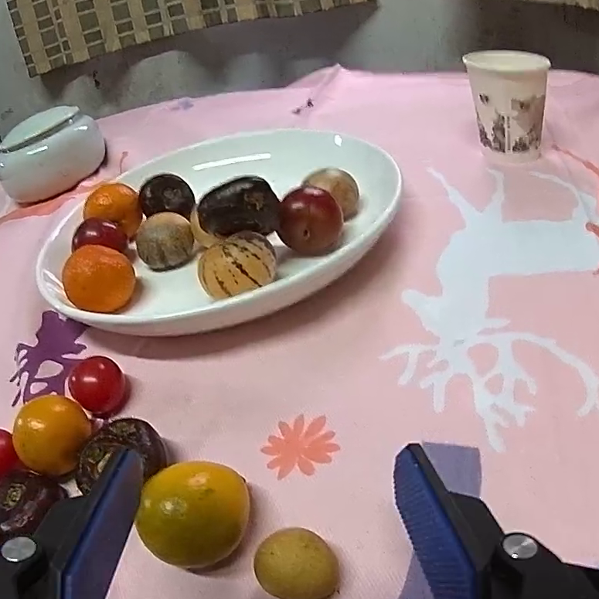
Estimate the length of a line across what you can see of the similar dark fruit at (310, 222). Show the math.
Actual span ≈ 3.9 cm
Opposite edges: (307, 254), (314, 187)
Span in the image = sqrt((314 - 307)^2 + (254 - 187)^2) = 67 px
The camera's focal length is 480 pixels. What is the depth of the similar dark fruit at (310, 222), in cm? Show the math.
Distance from the camera = focal length * actual span / span in the image = 480 * 3.9 / 67 = 27.9 cm
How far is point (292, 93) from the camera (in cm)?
55.8
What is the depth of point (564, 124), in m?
0.364
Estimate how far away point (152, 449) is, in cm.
18.4
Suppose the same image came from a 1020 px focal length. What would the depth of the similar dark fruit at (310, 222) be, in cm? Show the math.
Distance from the camera = focal length * actual span / span in the image = 1020 * 3.9 / 67 = 59.4 cm
